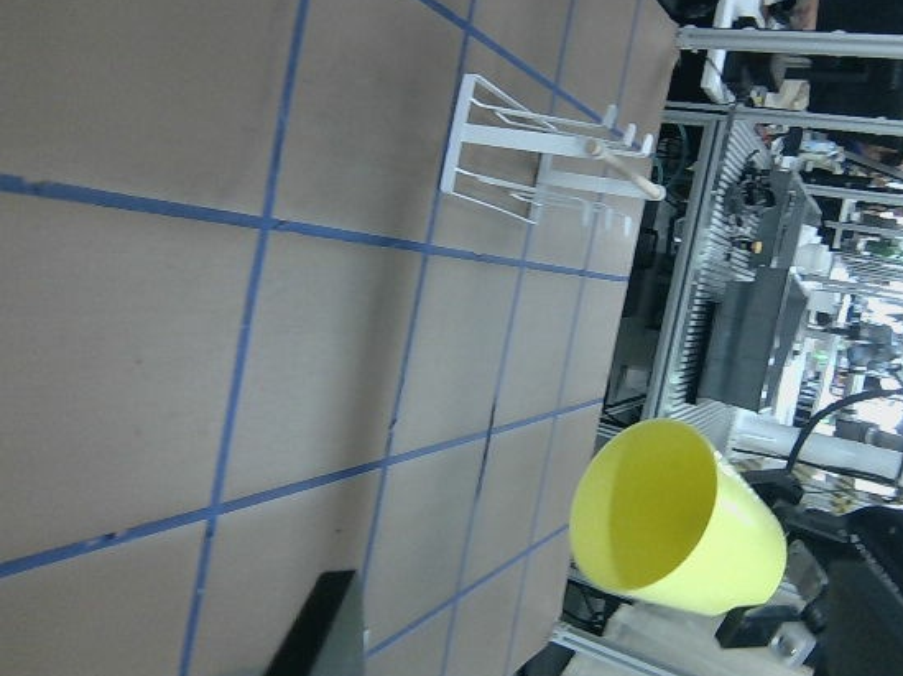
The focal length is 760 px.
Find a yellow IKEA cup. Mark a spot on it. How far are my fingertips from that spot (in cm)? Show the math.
Where the fingertips would meet: pixel (590, 582), depth ≈ 16.0 cm
Yellow IKEA cup: pixel (670, 528), depth ≈ 32.6 cm
Ahead = object depth − fingertip depth = 32.6 − 16.0 = 16.6 cm
Right of the fingertips ≈ 4.7 cm
Down from the fingertips ≈ 3.6 cm
Distance = √(ahead² + right² + down²) = √(16.6² + 4.7² + 3.6²) = 17.6 cm
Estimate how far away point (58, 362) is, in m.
0.479
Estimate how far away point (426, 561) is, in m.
0.968
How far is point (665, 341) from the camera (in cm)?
202.5
